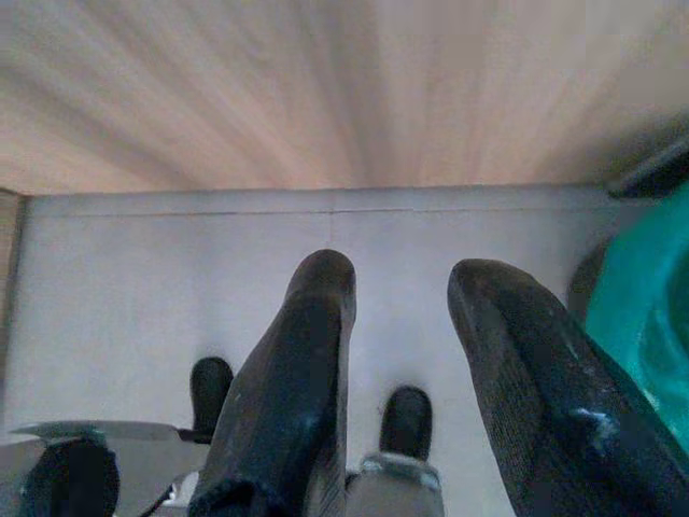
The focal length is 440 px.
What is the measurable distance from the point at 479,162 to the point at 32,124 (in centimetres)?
50.1

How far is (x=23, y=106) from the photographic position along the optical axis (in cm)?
40.8

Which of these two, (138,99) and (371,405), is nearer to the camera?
(138,99)

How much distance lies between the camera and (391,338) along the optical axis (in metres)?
0.63

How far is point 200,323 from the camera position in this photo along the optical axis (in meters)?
0.68

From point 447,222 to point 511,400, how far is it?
23.26 inches

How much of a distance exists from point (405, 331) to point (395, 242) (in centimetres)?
13.0

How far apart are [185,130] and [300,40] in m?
0.21

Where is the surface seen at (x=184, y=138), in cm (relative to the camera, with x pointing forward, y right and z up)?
(47.9, -17.6, 12.4)

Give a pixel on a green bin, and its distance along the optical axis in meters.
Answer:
(647,311), 0.363 meters

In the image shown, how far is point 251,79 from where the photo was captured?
0.35 m

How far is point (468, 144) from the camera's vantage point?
1.581ft

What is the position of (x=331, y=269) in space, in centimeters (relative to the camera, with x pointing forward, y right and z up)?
(9.0, -0.3, -0.4)

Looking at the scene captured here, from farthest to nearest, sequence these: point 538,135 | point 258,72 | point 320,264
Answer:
point 538,135 > point 258,72 > point 320,264

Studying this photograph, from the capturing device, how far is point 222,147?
50.3 centimetres

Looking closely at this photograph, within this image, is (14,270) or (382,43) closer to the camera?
(382,43)

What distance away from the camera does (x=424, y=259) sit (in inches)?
25.19

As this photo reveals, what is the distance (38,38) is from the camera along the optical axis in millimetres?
305
